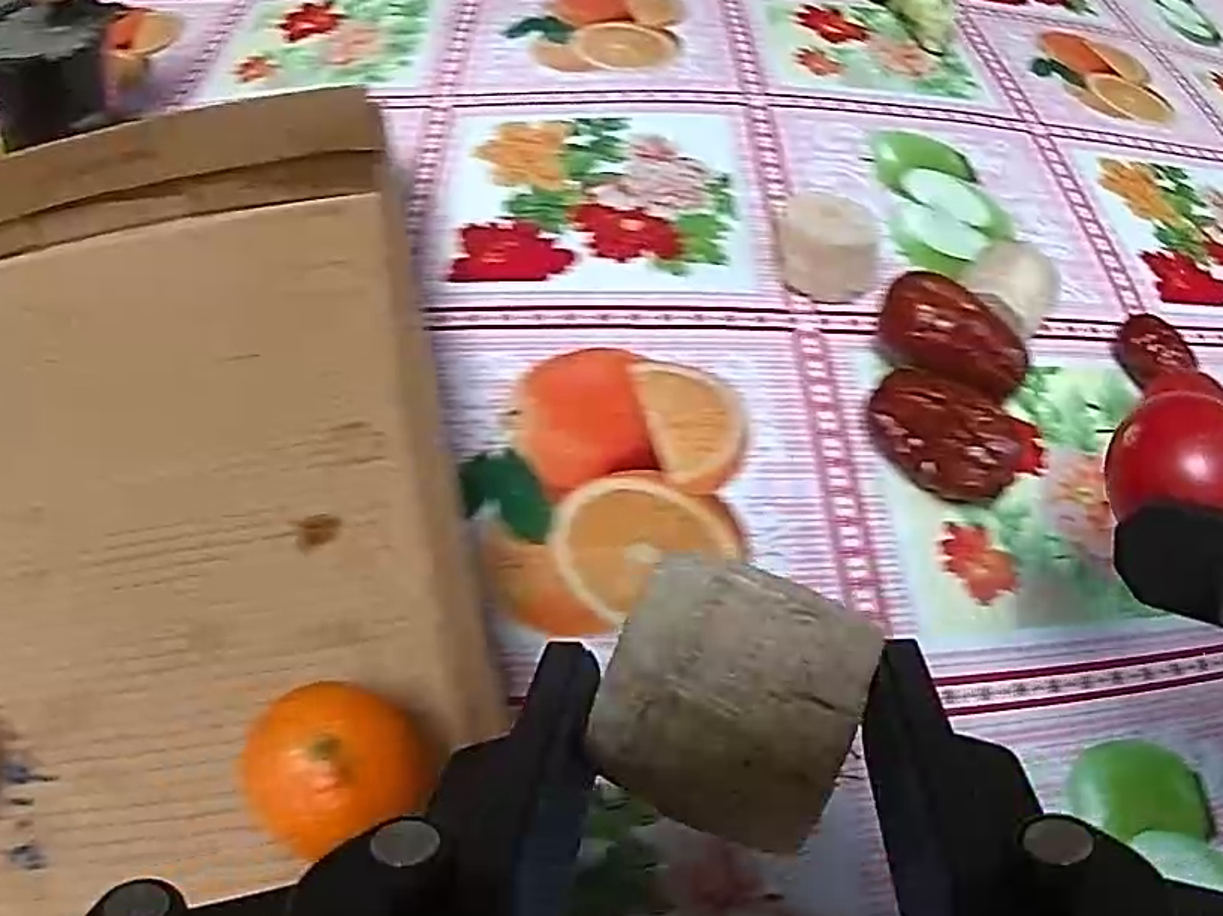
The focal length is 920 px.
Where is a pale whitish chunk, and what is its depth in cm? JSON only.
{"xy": [728, 708], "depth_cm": 9.8}
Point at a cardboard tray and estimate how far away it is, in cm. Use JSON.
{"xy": [96, 458], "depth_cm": 20.4}
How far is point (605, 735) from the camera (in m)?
0.10
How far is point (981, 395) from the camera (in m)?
0.26
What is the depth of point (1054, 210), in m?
0.33
